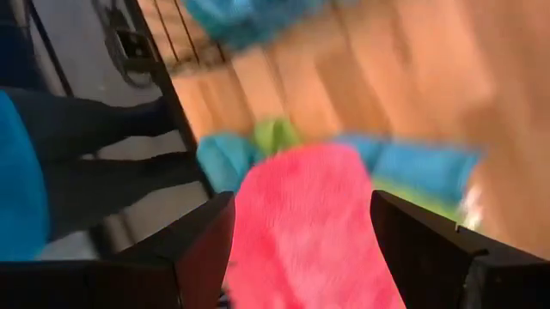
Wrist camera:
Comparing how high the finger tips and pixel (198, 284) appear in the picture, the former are higher.
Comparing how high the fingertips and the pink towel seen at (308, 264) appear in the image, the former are higher.
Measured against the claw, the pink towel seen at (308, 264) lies right.
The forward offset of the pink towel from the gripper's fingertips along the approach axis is 3.8in.
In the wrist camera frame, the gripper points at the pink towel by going down.
